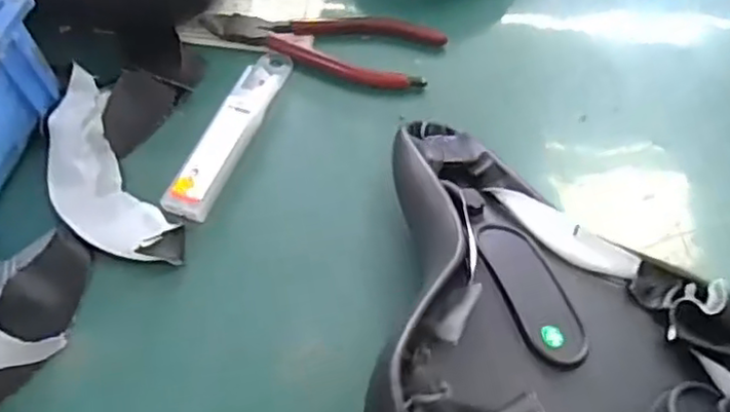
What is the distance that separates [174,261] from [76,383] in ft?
0.240

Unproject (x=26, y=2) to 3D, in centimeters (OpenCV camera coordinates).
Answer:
(-18.5, -11.3, 38.6)

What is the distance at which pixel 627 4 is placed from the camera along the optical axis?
1.580 feet

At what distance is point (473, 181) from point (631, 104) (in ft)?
0.468

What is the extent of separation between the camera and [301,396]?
0.351 m

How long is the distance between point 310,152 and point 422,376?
0.669ft

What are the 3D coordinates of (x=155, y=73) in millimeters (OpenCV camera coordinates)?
(-131, -85, 440)

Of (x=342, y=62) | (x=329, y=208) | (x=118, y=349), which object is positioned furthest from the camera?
(x=342, y=62)

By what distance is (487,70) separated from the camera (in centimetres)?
44.5

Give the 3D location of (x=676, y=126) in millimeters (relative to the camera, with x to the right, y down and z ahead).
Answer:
(196, -50, 417)

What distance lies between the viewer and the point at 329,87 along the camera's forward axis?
43.9cm

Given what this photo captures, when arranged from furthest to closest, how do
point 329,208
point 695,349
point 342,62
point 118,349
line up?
point 342,62 → point 329,208 → point 118,349 → point 695,349

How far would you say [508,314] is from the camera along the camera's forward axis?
292 millimetres

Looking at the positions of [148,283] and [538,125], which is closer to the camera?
[148,283]

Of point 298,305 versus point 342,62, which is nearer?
point 298,305

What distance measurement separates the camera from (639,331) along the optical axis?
0.998 feet

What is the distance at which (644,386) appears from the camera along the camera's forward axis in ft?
0.946

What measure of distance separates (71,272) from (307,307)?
127 mm

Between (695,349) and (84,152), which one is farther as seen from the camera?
(84,152)

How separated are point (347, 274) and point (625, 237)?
0.513 feet

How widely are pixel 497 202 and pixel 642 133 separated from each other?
13.0 cm

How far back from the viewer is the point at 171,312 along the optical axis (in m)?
0.373

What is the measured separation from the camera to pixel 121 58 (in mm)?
450
